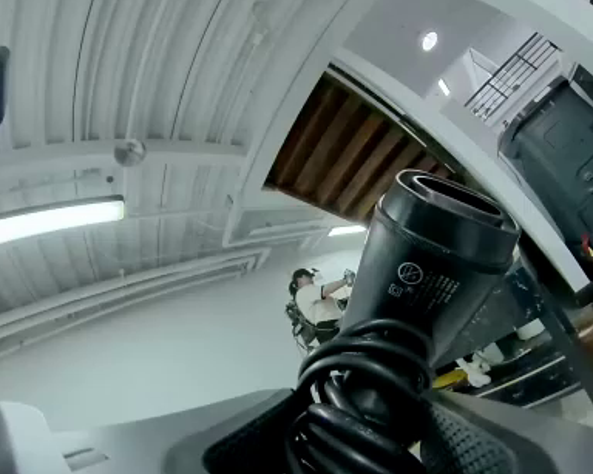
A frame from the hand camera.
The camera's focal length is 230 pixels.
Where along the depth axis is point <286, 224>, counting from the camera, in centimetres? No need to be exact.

324

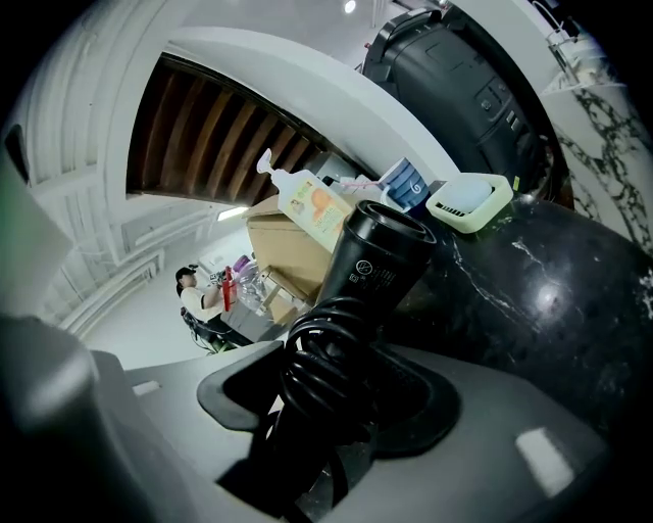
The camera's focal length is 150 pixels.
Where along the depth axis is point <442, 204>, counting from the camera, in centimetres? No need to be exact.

19

